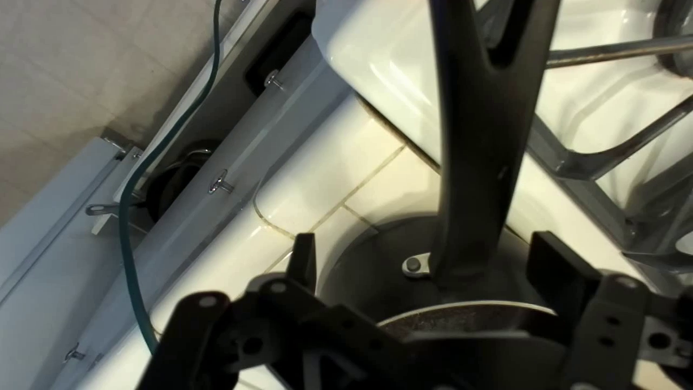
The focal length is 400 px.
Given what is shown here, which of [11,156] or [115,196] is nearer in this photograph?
[115,196]

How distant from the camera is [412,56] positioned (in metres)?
0.216

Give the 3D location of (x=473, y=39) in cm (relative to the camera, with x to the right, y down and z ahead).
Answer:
(3.1, -4.0, 9.9)

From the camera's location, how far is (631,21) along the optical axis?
24.1cm

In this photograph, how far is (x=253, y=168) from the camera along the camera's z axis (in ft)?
1.273

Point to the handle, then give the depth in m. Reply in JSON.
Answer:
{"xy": [476, 135], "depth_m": 0.119}

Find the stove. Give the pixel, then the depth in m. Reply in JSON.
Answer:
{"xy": [390, 60], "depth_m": 0.216}

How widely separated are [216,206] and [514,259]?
0.997 feet

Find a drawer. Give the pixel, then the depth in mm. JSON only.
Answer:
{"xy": [178, 179], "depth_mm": 921}

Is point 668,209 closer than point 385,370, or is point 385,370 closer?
point 385,370

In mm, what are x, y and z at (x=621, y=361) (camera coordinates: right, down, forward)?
(54, 32, 79)

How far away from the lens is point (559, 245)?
0.457 ft

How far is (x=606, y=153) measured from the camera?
0.785 feet

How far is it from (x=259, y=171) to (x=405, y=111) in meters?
0.163

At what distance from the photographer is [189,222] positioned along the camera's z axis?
1.680 ft

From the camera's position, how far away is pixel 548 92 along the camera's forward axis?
0.857ft

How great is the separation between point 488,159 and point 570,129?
0.190 m

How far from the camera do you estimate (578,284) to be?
0.414 ft

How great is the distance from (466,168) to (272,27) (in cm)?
86.4

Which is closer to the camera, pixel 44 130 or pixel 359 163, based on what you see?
pixel 359 163
